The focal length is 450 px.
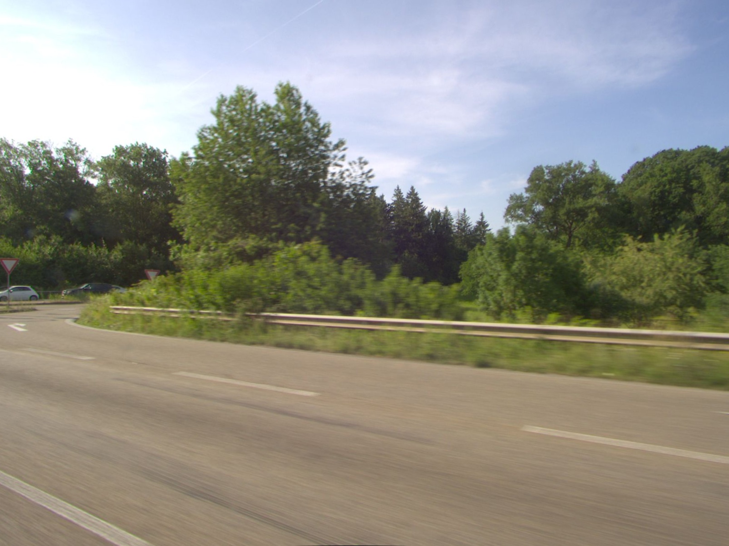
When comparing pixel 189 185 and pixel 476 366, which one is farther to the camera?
pixel 189 185

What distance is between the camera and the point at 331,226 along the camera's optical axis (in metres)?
20.0

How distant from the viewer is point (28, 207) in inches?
2697

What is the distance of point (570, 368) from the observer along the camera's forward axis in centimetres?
811

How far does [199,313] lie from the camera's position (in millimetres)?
14585

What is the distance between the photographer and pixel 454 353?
9.56 metres

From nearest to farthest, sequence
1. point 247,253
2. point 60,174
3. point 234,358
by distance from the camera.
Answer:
1. point 234,358
2. point 247,253
3. point 60,174

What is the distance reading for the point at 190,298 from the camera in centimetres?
1463

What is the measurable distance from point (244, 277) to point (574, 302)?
3036 cm

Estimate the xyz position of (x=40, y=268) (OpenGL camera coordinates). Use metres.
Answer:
(-38.40, 0.49, -51.70)

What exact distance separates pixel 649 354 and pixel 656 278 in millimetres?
38959

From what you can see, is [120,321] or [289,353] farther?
[120,321]

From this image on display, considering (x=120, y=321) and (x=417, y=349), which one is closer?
(x=417, y=349)

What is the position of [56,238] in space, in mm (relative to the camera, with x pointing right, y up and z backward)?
(-40846, 4395, -58052)

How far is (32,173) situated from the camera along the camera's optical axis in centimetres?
6448

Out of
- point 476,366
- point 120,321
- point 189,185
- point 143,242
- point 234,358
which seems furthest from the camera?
point 143,242

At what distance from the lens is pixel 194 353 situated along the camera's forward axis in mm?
10083

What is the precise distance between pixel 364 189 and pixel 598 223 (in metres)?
70.9

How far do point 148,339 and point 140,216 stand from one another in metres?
72.4

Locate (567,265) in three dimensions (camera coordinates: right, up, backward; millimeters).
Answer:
(15959, 545, -35761)

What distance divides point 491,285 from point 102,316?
93.1 ft

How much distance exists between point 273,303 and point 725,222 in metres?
92.2

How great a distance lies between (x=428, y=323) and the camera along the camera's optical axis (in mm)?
10347
